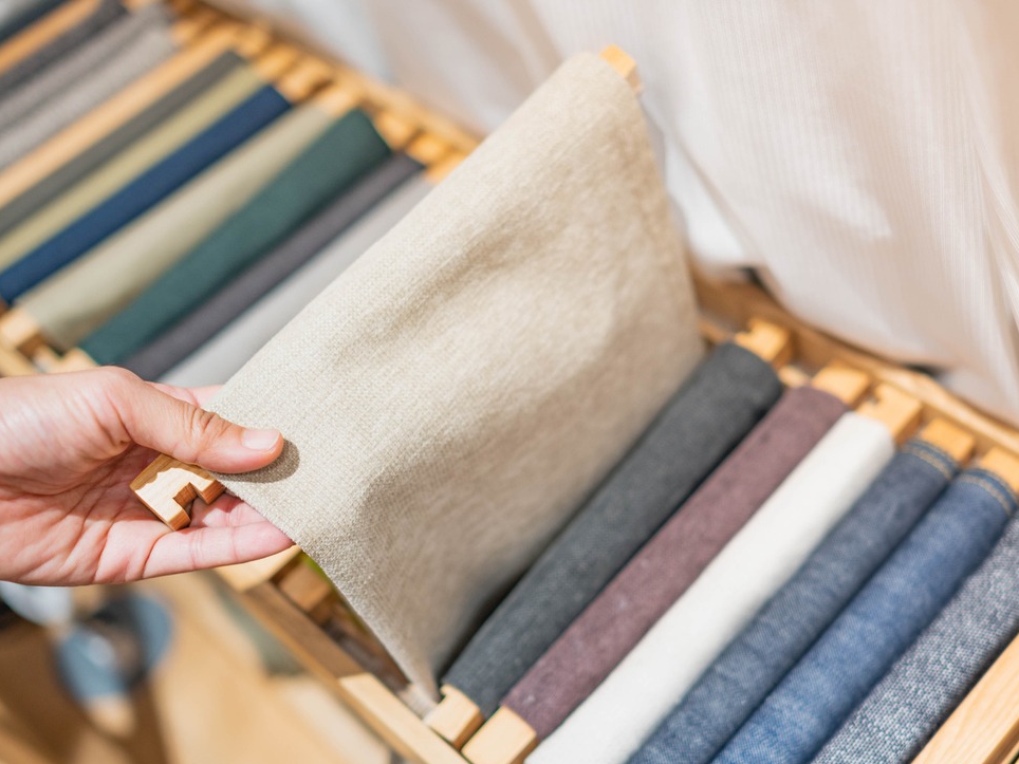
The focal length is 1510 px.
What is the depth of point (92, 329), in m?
0.80
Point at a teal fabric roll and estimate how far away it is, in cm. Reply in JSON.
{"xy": [246, 235], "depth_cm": 80.7}
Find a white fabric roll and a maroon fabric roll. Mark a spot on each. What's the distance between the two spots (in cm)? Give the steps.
White fabric roll: pixel (711, 610), depth ≈ 67.5 cm
Maroon fabric roll: pixel (670, 559), depth ≈ 69.6 cm
Difference in the image plane ≈ 2.8 cm
Depth difference = 69.6 − 67.5 = 2.1 cm
Total distance = √(difference in the image plane² + depth difference²) = √(2.8² + 2.1²) = 3.5 cm
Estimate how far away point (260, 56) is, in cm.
91.5
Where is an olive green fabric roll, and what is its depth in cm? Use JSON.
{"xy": [164, 233], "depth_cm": 80.7}
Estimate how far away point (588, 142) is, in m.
0.65
